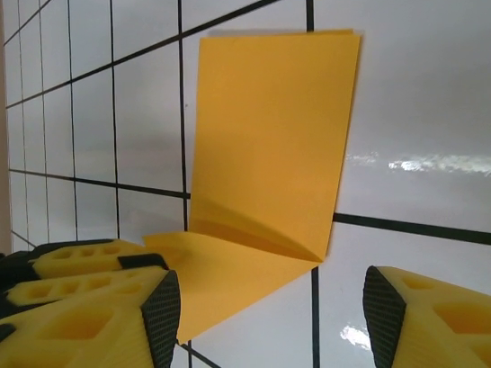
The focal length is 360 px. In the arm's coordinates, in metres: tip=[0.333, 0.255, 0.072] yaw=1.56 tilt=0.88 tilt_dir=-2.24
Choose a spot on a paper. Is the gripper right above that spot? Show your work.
Paper: at (268, 135)
Where the gripper would land: (379, 246)
Gap right in the picture: about -0.055 m
Gap up in the picture: about 0.046 m
Picture right, in the arm's axes = (cos(yaw), sin(yaw)) = (cos(1.56), sin(1.56)) = (0.011, 1.000)
Picture up, in the arm's axes = (-sin(yaw), cos(yaw)) = (-1.000, 0.011)
Move = gap right * picture right + gap up * picture up = -0.055 * (0.011, 1.000) + 0.046 * (-1.000, 0.011) = (-0.047, -0.054) m
New position = tip + move = (0.333, 0.255) + (-0.047, -0.054) = (0.286, 0.201) m
Length of the move = sqrt((-0.047)^2 + (-0.054)^2) = 0.072 m
Lined up (within 0.02 m)? 0.072 >= 0.02, so no
